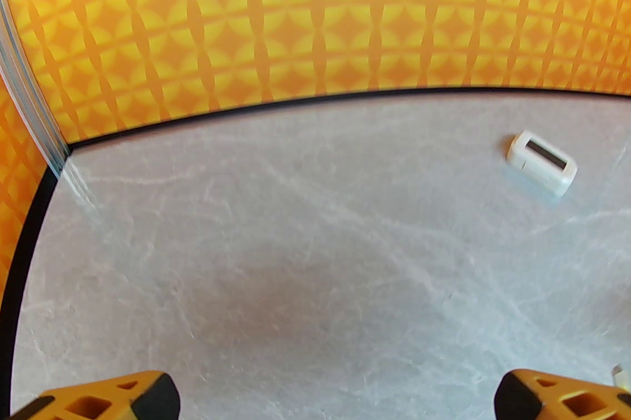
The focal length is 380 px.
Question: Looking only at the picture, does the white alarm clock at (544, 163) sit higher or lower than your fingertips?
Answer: In the picture, the white alarm clock at (544, 163) appears higher than the fingertips.

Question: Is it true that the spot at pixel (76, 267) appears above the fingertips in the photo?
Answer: Yes.

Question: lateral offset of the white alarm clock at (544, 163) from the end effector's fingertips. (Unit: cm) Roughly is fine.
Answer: Measured left/right from the fingertips, the white alarm clock at (544, 163) sits 27 centimeters to the right.

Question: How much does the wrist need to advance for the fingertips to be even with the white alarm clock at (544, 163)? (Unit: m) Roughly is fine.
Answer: Along where the gripper points, the separation between its tips and the white alarm clock at (544, 163) is 0.29 meters.

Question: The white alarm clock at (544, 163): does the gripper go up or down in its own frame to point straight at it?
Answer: For pointing at the white alarm clock at (544, 163), the required vertical shift in the tool frame is down.

